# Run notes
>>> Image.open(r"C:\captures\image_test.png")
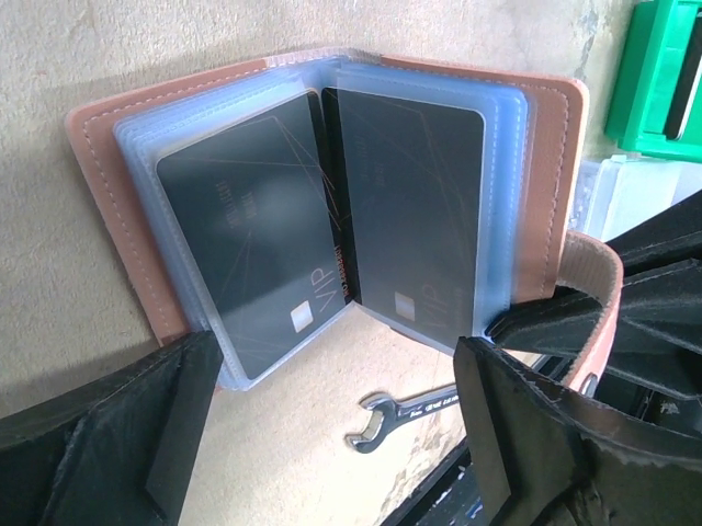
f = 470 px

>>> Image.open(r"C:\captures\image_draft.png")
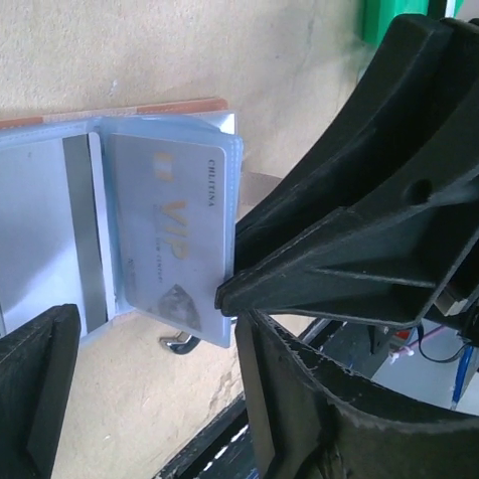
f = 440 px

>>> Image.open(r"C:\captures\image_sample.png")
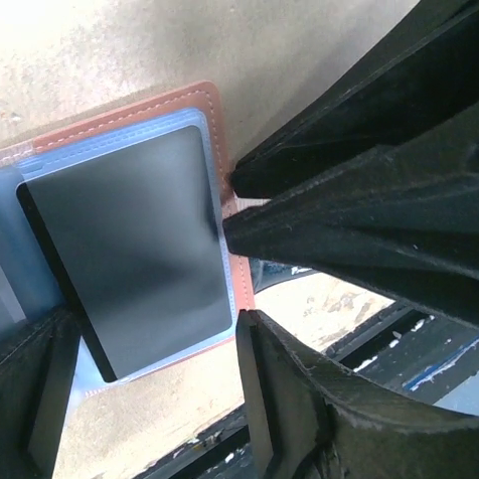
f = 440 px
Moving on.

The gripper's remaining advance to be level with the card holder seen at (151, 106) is 3.7 cm.
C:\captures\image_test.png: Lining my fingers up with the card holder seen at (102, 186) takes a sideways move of 5.7 cm to the left.
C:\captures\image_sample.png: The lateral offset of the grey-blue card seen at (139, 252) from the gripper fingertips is 0.6 cm to the left.
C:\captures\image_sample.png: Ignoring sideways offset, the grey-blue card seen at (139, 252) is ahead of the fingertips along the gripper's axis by 1.0 cm.
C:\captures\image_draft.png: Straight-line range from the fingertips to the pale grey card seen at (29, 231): 5.6 cm.
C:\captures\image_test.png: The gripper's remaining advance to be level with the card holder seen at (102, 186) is 1.3 cm.
